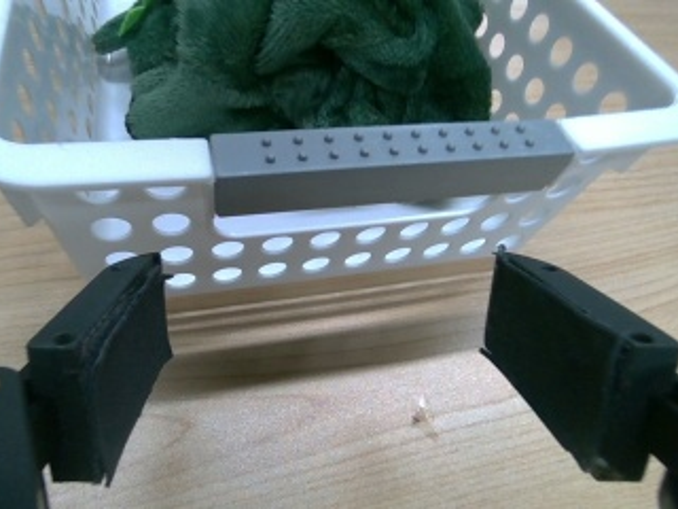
If the robot grabbed at the view's centre and missed the white basket seen at (30,149), on which side of the white basket seen at (30,149) did that attempt land, right or left?

right

If I add a logo on one half, which half keeps it off the part of the white basket seen at (30,149), right or left?

right

